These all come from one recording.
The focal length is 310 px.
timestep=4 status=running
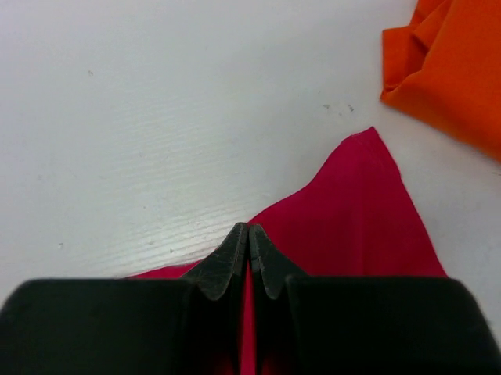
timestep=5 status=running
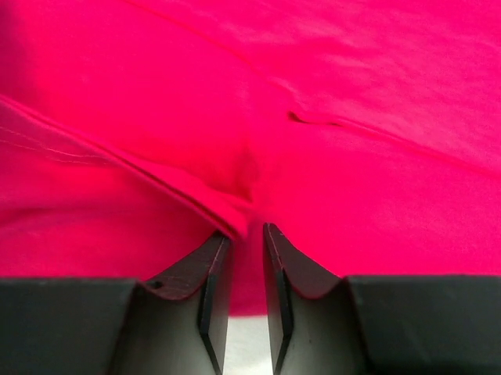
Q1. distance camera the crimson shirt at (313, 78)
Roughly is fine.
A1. 16 cm

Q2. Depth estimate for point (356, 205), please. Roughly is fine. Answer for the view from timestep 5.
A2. 17 cm

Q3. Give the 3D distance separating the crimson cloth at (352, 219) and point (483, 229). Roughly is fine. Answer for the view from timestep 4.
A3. 8 cm

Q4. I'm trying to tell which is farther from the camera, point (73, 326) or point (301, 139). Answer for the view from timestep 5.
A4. Point (301, 139)

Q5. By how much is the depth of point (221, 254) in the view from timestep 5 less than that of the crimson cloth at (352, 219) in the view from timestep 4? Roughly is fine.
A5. 9 cm

